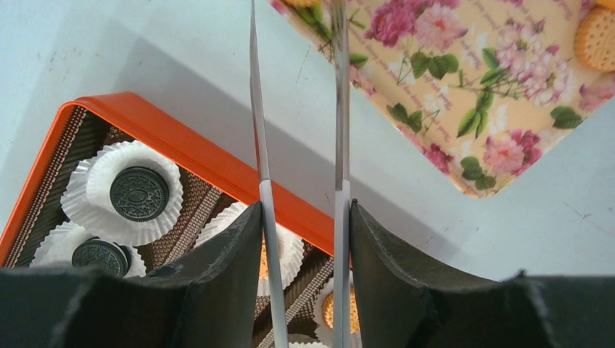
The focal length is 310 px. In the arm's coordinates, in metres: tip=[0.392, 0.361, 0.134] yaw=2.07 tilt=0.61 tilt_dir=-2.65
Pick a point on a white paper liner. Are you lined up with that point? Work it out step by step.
White paper liner: at (88, 208)
Going straight down, the gripper lands at: (307, 154)
Error right in the image ≈ -0.185 m
Error up in the image ≈ -0.044 m
Image right, in the arm's axes = (cos(yaw), sin(yaw)) = (cos(2.07), sin(2.07)) = (-0.479, 0.878)
Image up, in the arm's axes = (-sin(yaw), cos(yaw)) = (-0.878, -0.479)
Move = error right · image right + error up · image up = -0.185 · (-0.479, 0.878) + (-0.044) · (-0.878, -0.479) = (0.127, -0.141) m
Goal = tip + move = (0.392, 0.361) + (0.127, -0.141) = (0.519, 0.220) m
Distance to move = √(0.127² + (-0.141)²) = 0.190 m
Lined up (within 0.02 m)? 0.190 ≥ 0.02, so no
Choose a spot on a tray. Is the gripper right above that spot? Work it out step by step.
Tray: at (466, 69)
Going straight down, the gripper lands at: (307, 154)
Error right in the image ≈ 0.124 m
Error up in the image ≈ 0.068 m
Image right, in the arm's axes = (cos(yaw), sin(yaw)) = (cos(2.07), sin(2.07)) = (-0.479, 0.878)
Image up, in the arm's axes = (-sin(yaw), cos(yaw)) = (-0.878, -0.479)
Move = error right · image right + error up · image up = 0.124 · (-0.479, 0.878) + 0.068 · (-0.878, -0.479) = (-0.119, 0.076) m
Goal = tip + move = (0.392, 0.361) + (-0.119, 0.076) = (0.273, 0.437) m
Distance to move = √((-0.119)² + 0.076²) = 0.141 m
Lined up (within 0.02 m)? 0.141 ≥ 0.02, so no
